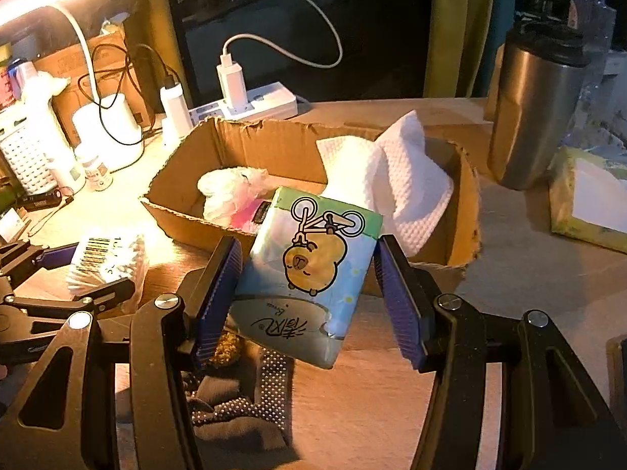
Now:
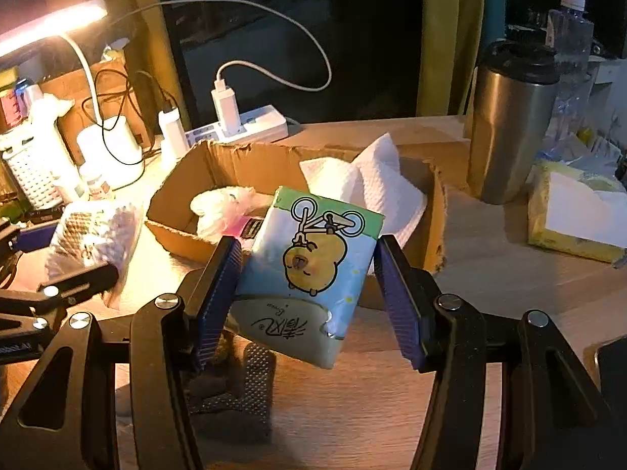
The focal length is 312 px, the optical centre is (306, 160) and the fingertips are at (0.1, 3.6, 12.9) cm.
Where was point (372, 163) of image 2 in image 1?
[398, 142]
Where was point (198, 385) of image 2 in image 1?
[210, 391]
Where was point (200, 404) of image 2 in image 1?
[212, 411]
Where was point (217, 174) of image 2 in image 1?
[225, 153]
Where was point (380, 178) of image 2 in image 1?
[407, 158]
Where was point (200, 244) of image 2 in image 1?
[208, 229]
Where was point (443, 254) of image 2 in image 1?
[479, 240]
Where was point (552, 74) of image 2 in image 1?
[581, 57]
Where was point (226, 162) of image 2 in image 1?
[234, 141]
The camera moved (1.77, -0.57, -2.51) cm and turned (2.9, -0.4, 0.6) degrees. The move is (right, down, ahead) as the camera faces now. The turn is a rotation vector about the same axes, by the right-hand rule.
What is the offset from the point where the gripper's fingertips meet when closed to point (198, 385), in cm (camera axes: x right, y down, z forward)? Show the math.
Same point in image 1: (210, 391)
Lens distortion: too large to triangulate
Depth by eye: about 17.2 cm
Right of the camera: about -7.8 cm
Down from the camera: about 16.3 cm
From the fingertips = (right, down, depth) - fingertips = (-7.8, 16.3, 17.2) - (0.1, 3.6, 12.9) = (-7.9, 12.7, 4.3) cm
Between the fingers? no
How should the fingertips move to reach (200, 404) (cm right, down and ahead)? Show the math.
Same point in image 1: (212, 411)
Lens distortion: large, but it has little effect on this depth
Corrected for the turn = (212, 411) rotated by (-2.9, 0.4, -0.6) degrees = (213, 439)
Parallax in y = 439 - 404 = 35 px
Pixels from centre = 439 - 160 = 279 px
Depth = (focal length * move down - pixels from centre * move ahead) / parallax = (312 * (-0.57) - 279 * (-2.51)) / 35 = (-177.84 - (-700.29)) / 35 = 522.45 / 35 = 14.9 cm
Right of the camera: about -7.0 cm
Down from the camera: about 16.0 cm
From the fingertips = (right, down, depth) - fingertips = (-7.0, 16.0, 14.9) - (0.1, 3.6, 12.9) = (-7.1, 12.4, 2.0) cm
Between the fingers? no
